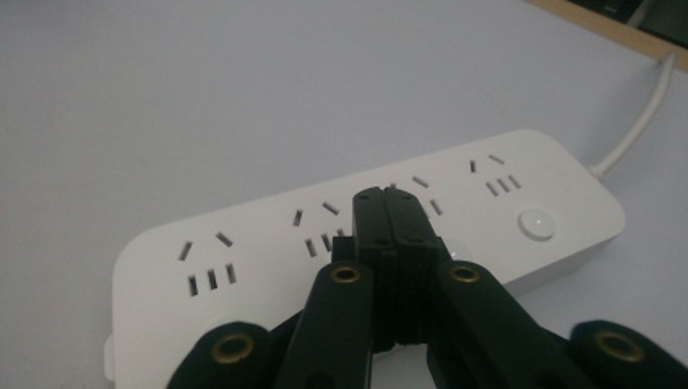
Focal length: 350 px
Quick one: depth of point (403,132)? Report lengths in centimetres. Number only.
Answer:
22
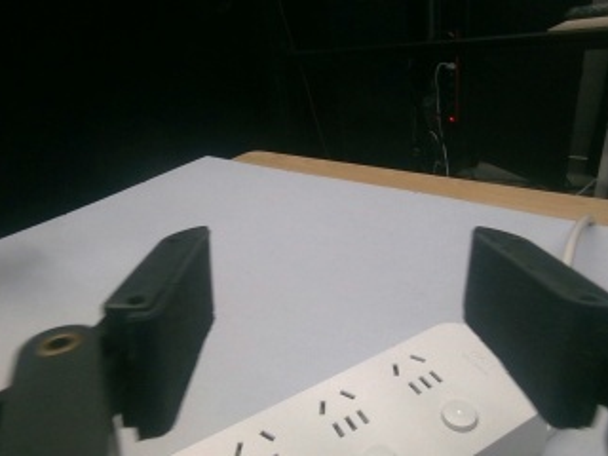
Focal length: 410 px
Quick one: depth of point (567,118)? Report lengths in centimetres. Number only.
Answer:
163
